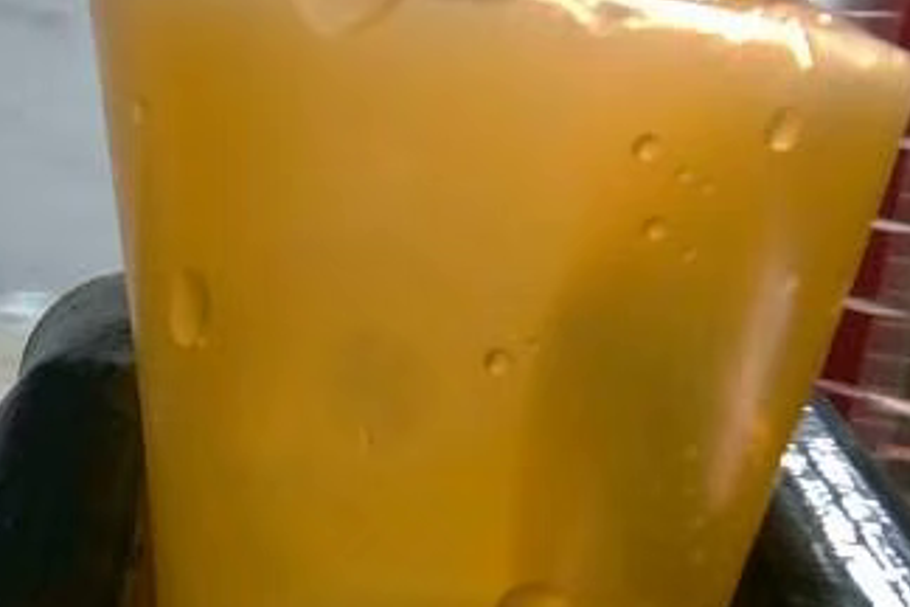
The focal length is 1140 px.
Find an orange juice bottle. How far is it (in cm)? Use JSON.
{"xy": [490, 518], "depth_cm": 5.9}
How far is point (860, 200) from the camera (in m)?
0.06
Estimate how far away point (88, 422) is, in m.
0.07
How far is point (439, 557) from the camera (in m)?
0.06
